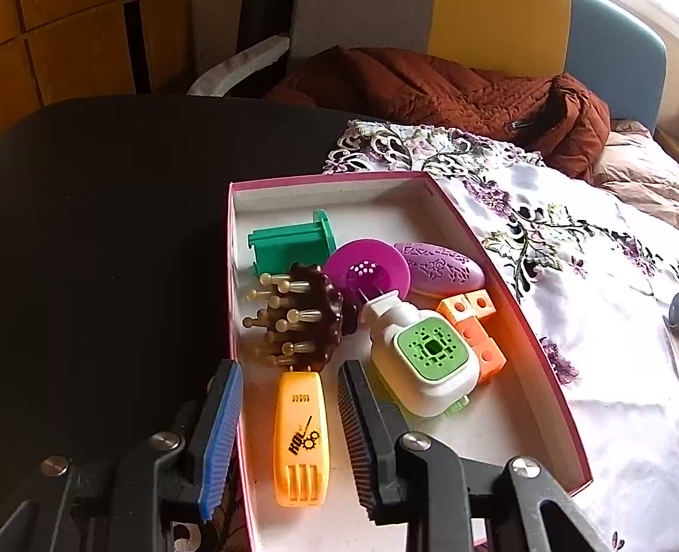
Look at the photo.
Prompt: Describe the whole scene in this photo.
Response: A shallow box with a pink rim holds several small, colourful plastic objects, including yellow, green, purple, brown, white and orange ones. It sits on a dark table partly covered by an embroidered cloth, with a reddish-brown padded garment behind it. The dark jaws of a gripper reach in from the bottom of the view.

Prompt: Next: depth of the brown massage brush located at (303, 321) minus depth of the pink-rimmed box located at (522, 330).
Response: about -0.038 m

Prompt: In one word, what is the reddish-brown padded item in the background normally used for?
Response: Warmth

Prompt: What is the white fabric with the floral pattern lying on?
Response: It is lying on a dark table.

